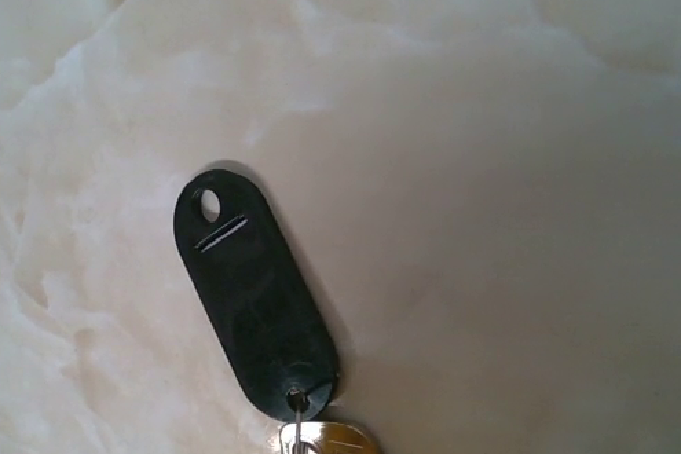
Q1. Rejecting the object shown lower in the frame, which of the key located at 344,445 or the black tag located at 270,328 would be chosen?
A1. the black tag

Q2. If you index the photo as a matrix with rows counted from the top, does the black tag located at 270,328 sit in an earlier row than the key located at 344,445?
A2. yes

